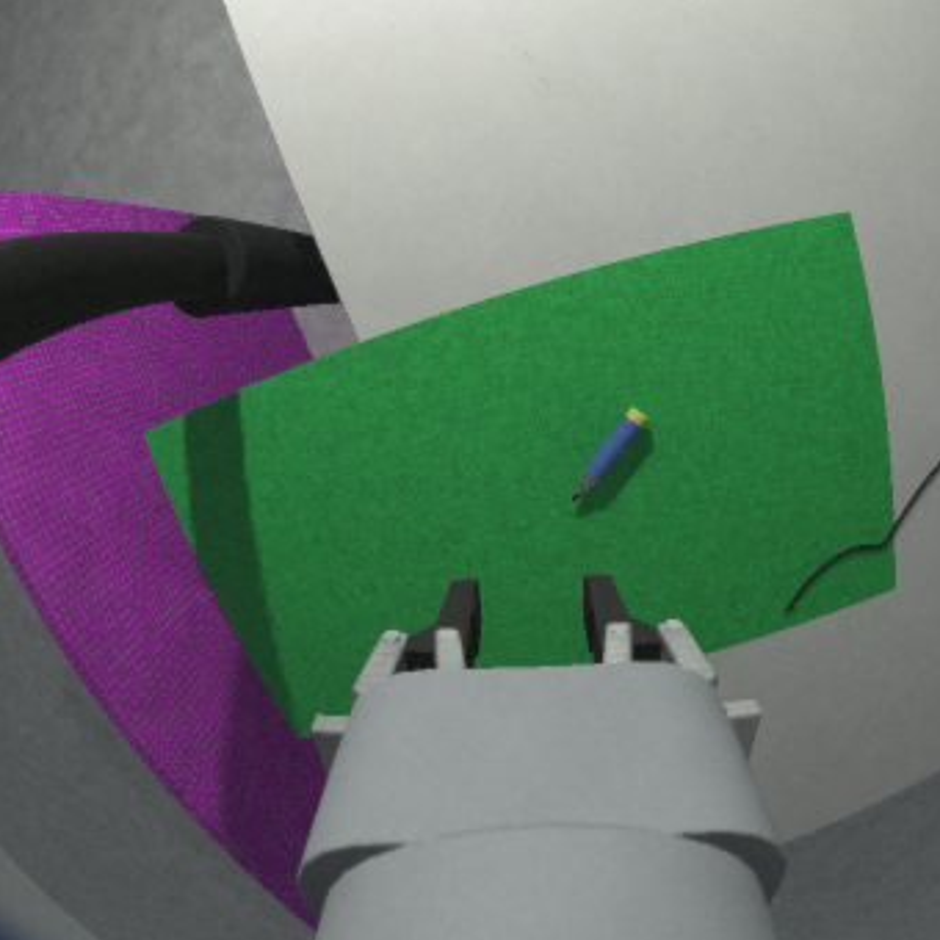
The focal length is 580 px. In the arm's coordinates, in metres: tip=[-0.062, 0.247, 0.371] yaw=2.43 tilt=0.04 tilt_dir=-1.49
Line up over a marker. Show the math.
Marker: at (612, 452)
Where the gripper would land: (536, 409)
Gap right in the image ~ 0.061 m
Gap up in the image ~ -0.033 m
Image right, in the arm's axes = (cos(yaw), sin(yaw)) = (cos(2.43), sin(2.43)) = (-0.757, 0.653)
Image up, in the arm's axes = (-sin(yaw), cos(yaw)) = (-0.653, -0.757)
Move = gap right * image right + gap up * image up = 0.061 * (-0.757, 0.653) + (-0.033) * (-0.653, -0.757) = (-0.025, 0.065) m
Goal = tip + move = (-0.062, 0.247) + (-0.025, 0.065) = (-0.087, 0.312) m
Distance to move = sqrt((-0.025)**2 + 0.065**2) = 0.070 m
Lined up before moving (within 0.02 m)? 0.070 >= 0.02, so no
